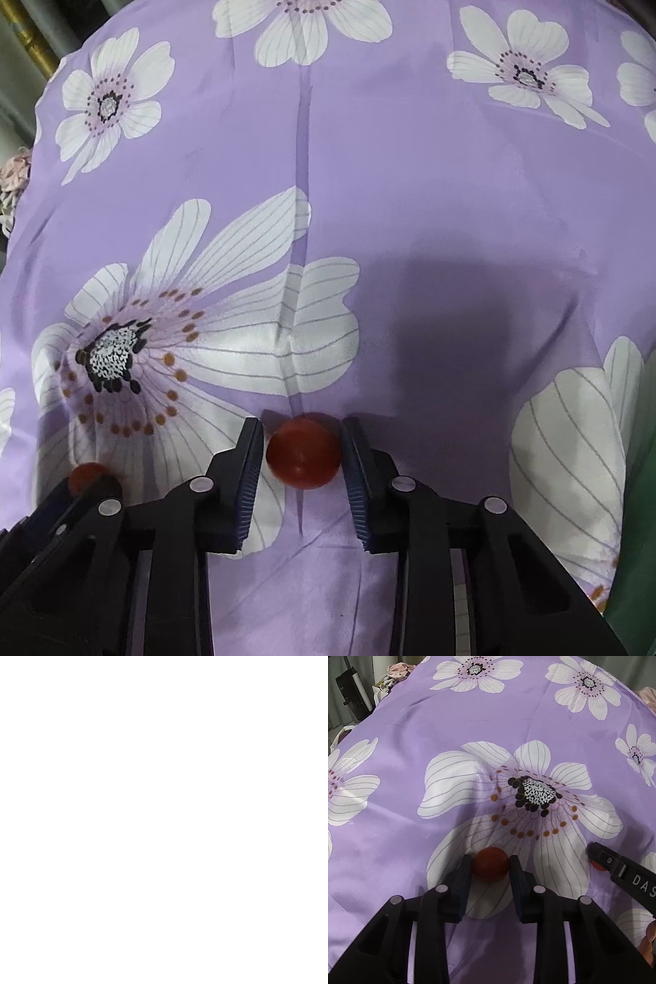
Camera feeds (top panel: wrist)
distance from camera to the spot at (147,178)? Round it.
From the viewpoint of this photo, the spot at (147,178) is 24 centimeters away.
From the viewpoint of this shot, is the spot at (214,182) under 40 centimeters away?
yes
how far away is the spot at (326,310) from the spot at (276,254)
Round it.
The vector from the spot at (276,254) to the spot at (326,310) has a length of 6 centimeters.
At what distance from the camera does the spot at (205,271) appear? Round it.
The spot at (205,271) appears at a camera distance of 16 centimeters.
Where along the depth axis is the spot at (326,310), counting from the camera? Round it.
The depth of the spot at (326,310) is 12 centimeters.
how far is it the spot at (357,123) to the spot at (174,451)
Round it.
The segment joining the spot at (357,123) and the spot at (174,451) has a length of 26 centimeters.
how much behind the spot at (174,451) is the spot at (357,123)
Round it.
Relative to the spot at (174,451), the spot at (357,123) is further back by 8 centimeters.
